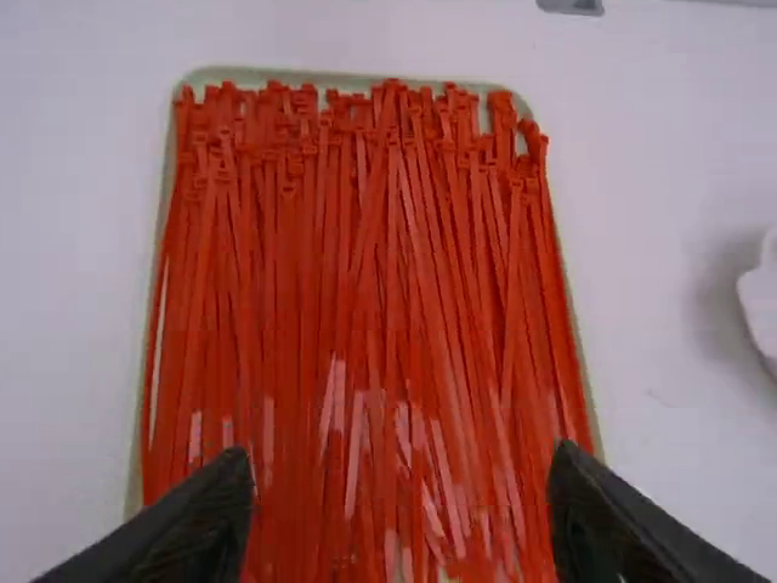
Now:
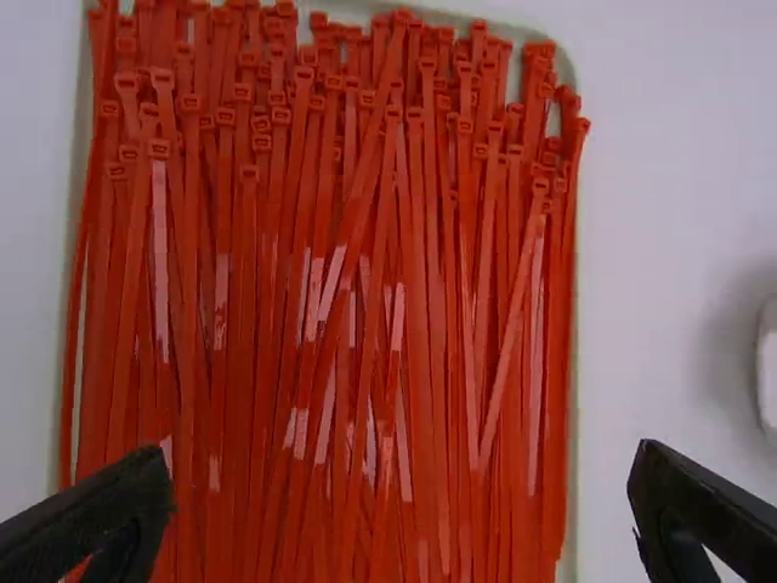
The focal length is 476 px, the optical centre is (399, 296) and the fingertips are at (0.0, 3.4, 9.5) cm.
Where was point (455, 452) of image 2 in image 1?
[478, 398]
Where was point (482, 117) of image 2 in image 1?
[462, 141]
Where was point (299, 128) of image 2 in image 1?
[323, 158]
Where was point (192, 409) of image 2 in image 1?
[248, 364]
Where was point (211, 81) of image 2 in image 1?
[258, 138]
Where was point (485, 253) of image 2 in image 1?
[478, 235]
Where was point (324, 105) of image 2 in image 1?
[341, 141]
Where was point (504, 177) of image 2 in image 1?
[486, 182]
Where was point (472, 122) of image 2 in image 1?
[454, 144]
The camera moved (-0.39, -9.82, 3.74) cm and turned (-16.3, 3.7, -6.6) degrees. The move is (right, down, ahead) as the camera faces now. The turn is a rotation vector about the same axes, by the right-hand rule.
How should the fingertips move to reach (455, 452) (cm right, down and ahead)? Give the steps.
Match in image 1: (478, 398)
Lens distortion: small
Without the rotation = (478, 398) rotated by (16.3, -3.7, 6.6) degrees = (441, 267)
Shift in y = 267 - 452 = -185 px
Pixels from centre = 267 - 296 = -29 px
Depth = (focal length × move down - pixels from centre × move ahead) / shift = (476 × (-9.82) - (-29) × 3.74) / (-185) = (-4674.32 - (-108.46)) / (-185) = -4565.86 / (-185) = 24.7 cm
Right of the camera = (x - centre x) × depth / focal length = (455 - 399) × 24.7 / 476 = 2.9 cm
Down from the camera = (y - centre y) × depth / focal length = (452 - 296) × 24.7 / 476 = 8.1 cm
From the fingertips = (right, down, depth) - fingertips = (2.9, 8.1, 24.7) - (0.0, 3.4, 9.5) = (2.9, 4.7, 15.2) cm
Between the fingers? no
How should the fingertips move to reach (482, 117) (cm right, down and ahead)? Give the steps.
Match in image 1: (462, 141)
Lens distortion: small
Without the rotation = (462, 141) rotated by (16.3, -3.7, 6.6) degrees = (466, -18)
Shift in y = -18 - 117 = -135 px
Pixels from centre = -18 - 296 = -314 px
Depth = (focal length × move down - pixels from centre × move ahead) / shift = (476 × (-9.82) - (-314) × 3.74) / (-135) = (-4674.32 - (-1174.36)) / (-135) = -3499.96 / (-135) = 25.9 cm
Right of the camera = (x - centre x) × depth / focal length = (482 - 399) × 25.9 / 476 = 4.5 cm
Down from the camera = (y - centre y) × depth / focal length = (117 - 296) × 25.9 / 476 = -9.7 cm
From the fingertips = (right, down, depth) - fingertips = (4.5, -9.7, 25.9) - (0.0, 3.4, 9.5) = (4.5, -13.1, 16.4) cm
Between the fingers? no
